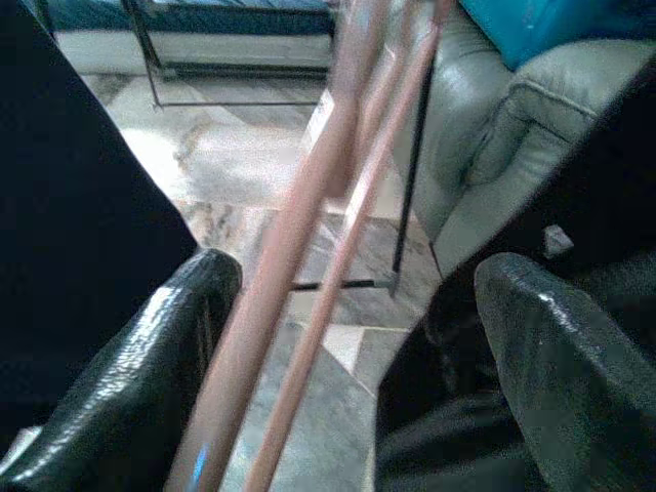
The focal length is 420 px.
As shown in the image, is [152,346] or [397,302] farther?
[397,302]

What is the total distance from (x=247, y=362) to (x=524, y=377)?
0.169 feet

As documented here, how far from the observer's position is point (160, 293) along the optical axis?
0.248ft

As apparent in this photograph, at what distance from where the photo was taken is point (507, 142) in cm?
63.7

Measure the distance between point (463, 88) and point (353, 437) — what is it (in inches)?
24.71

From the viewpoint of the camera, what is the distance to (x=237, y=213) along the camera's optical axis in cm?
98.4

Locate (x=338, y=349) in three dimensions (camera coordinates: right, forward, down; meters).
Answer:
(0.017, 0.814, 0.213)

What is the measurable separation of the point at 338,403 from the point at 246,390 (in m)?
0.735

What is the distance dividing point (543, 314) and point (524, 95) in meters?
0.590

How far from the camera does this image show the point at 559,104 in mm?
527

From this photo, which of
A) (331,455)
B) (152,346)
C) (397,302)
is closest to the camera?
(152,346)

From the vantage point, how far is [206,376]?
2.94 inches

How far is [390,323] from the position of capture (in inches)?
33.61

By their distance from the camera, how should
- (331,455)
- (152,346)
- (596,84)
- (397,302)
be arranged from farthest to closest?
(397,302)
(331,455)
(596,84)
(152,346)

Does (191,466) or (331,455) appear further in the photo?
(331,455)

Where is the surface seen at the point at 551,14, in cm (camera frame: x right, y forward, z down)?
(30.2, 56.4, -30.8)

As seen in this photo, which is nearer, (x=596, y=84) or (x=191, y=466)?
(x=191, y=466)

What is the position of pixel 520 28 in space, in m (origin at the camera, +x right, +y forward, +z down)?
(0.286, 0.622, -0.320)

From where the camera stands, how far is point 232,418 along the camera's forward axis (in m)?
0.069

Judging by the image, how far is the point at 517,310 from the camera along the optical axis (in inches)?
3.21

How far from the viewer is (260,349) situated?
3.04 inches

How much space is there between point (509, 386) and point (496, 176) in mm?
665

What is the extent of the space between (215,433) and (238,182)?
1.009 metres
